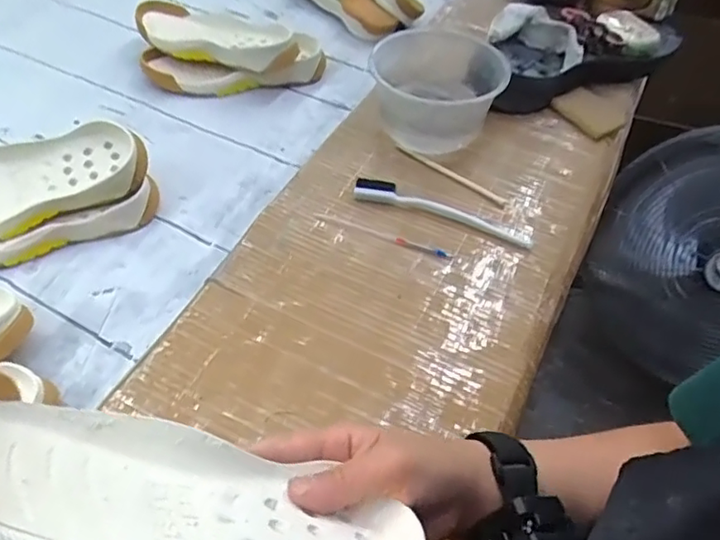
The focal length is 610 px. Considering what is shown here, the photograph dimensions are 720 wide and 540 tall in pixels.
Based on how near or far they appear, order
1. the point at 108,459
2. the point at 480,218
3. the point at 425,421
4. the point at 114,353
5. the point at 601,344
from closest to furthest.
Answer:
the point at 108,459 < the point at 425,421 < the point at 114,353 < the point at 480,218 < the point at 601,344

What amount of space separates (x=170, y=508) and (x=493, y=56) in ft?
1.765

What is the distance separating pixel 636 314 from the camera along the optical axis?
1.325 m

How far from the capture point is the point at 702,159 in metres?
1.075

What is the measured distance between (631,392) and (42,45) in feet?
4.065

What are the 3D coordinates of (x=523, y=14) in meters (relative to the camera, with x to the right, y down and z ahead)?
(0.187, -0.293, 0.695)

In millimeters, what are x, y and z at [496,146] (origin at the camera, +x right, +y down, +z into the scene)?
(143, -130, 636)

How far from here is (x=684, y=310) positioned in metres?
1.295

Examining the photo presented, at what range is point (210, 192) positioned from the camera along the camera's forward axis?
618 millimetres

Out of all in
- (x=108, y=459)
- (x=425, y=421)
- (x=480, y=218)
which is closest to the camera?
(x=108, y=459)

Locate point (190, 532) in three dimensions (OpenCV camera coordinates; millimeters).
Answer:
(-63, 97, 225)

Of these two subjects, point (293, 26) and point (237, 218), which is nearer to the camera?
point (237, 218)

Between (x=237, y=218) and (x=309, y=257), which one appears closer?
(x=309, y=257)

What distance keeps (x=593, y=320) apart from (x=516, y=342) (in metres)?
0.935

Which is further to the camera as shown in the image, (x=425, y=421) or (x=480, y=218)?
(x=480, y=218)

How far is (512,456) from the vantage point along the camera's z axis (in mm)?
337

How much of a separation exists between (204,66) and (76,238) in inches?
11.45

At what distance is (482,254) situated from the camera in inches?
21.04

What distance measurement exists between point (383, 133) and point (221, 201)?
0.181 metres

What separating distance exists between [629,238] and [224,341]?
0.926 meters

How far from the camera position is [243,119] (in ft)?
2.307

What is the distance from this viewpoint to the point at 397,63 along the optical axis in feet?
2.129

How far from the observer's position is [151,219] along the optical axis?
1.919 ft
